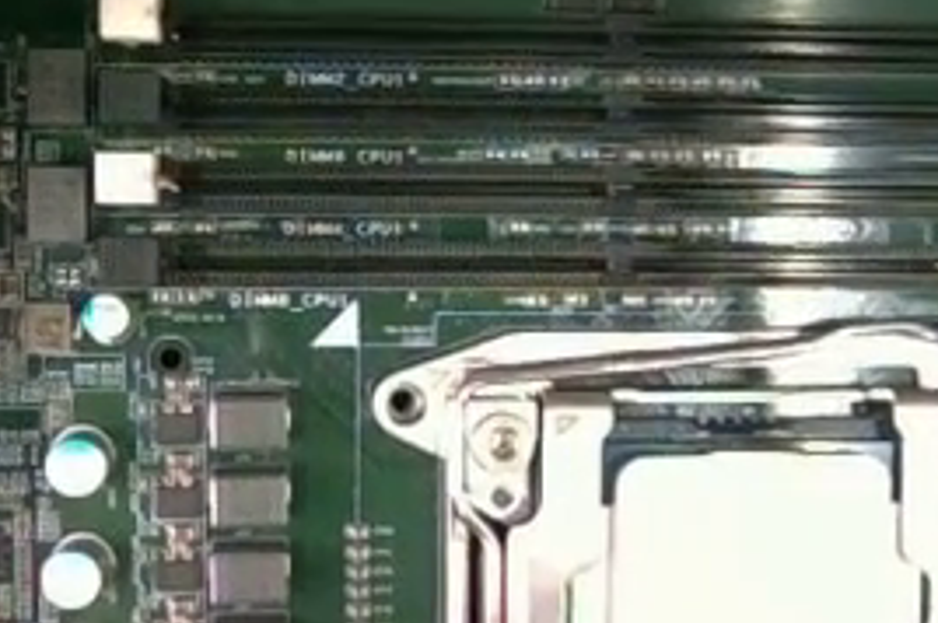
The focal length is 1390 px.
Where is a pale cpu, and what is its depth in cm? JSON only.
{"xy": [757, 603], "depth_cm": 18.8}
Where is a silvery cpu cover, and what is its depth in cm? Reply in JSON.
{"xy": [498, 579], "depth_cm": 18.9}
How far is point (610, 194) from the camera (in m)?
0.191
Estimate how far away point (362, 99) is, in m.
0.188
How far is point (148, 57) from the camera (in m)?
0.184
